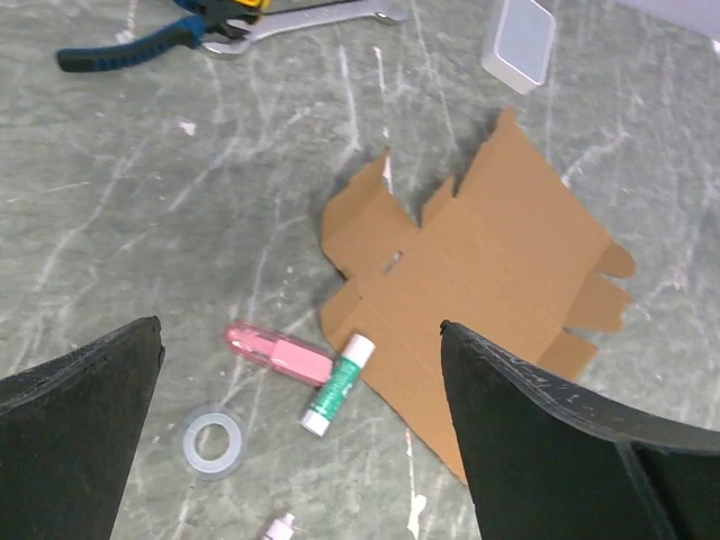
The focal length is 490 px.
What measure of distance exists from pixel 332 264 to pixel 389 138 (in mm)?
138

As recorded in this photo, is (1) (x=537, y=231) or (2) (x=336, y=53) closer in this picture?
(2) (x=336, y=53)

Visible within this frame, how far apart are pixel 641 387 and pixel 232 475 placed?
0.458 meters

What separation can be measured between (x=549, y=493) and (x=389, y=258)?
0.354 m

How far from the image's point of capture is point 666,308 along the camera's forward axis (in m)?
0.606

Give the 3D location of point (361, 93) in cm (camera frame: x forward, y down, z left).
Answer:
(45.2, -16.3, -0.1)

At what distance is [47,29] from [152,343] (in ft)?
1.046

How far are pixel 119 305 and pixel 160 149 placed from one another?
0.398ft

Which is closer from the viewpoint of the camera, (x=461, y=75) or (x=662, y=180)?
(x=461, y=75)

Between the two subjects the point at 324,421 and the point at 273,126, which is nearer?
the point at 324,421

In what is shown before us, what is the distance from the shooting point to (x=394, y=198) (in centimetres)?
44.8

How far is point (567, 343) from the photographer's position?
1.610 ft

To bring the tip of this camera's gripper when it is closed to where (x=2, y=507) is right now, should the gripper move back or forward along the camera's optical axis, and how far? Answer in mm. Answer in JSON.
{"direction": "back", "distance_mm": 77}

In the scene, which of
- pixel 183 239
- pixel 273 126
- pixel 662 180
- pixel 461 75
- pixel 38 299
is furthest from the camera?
pixel 662 180

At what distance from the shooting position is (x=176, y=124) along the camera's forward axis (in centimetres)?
36.4

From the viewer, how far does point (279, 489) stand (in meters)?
0.351

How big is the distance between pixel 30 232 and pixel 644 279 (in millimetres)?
625

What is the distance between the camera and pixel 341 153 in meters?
0.430

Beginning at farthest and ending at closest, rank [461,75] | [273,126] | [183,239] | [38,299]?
1. [461,75]
2. [273,126]
3. [183,239]
4. [38,299]

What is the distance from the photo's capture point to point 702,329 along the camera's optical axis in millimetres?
633

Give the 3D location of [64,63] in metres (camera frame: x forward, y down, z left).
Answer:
(0.322, -0.145, 0.207)

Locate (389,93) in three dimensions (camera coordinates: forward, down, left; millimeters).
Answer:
(468, -168, -28)

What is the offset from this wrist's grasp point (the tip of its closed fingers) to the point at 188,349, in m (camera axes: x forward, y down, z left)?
(0.190, 0.038, 0.104)

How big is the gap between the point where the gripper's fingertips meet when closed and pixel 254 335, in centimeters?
21.5

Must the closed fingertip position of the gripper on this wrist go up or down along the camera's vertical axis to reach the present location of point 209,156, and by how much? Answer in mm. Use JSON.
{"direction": "up", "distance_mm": 107}

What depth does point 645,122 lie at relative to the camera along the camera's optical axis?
0.659 meters

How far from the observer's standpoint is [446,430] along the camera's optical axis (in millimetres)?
427
